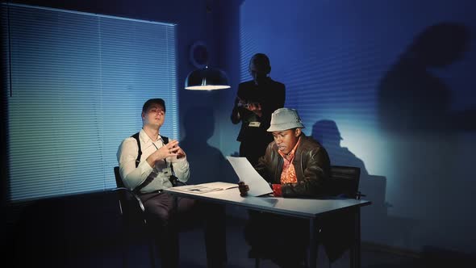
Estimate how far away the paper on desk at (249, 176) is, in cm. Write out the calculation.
Edges: (226, 157), (272, 192)
Physical size ≈ 38.1 cm
Size in pixels = √((272 - 226)² + (192 - 157)²) = 58 px
Focal length ≈ 420 px
Distance from the camera = focal length × physical size / size in pixels = 420 × 38.1 / 58 = 275.9 cm
